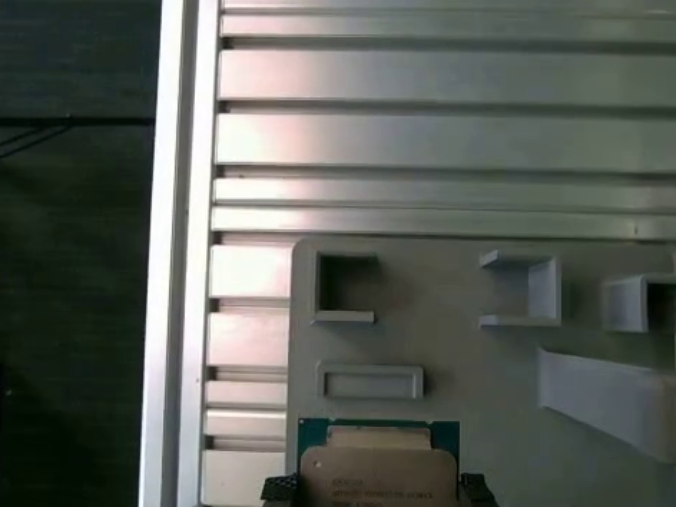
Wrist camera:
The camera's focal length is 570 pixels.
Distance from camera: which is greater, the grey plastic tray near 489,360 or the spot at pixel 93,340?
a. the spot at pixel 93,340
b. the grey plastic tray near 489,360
a

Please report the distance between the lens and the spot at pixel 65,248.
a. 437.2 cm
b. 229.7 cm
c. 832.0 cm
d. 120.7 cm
d

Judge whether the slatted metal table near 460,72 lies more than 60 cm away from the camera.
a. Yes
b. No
b

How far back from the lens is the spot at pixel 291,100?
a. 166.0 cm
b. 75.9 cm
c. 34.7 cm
c

